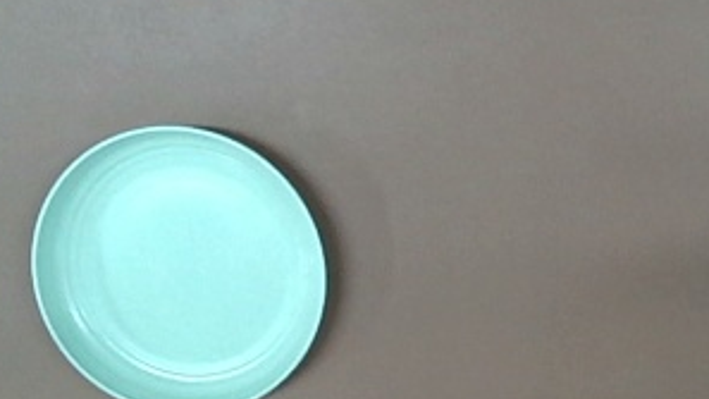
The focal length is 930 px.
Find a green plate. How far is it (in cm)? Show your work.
Pixel: (182, 271)
Edge pixels: (72, 163), (287, 378)
Apparent size = √((287 - 72)² + (378 - 163)²) = 304 px
Real size ≈ 20.1 cm
Depth = focal length × real size / apparent size = 930 × 20.1 / 304 = 61.5 cm
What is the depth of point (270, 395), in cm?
65.5
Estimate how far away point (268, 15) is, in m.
0.61
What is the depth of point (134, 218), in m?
0.63
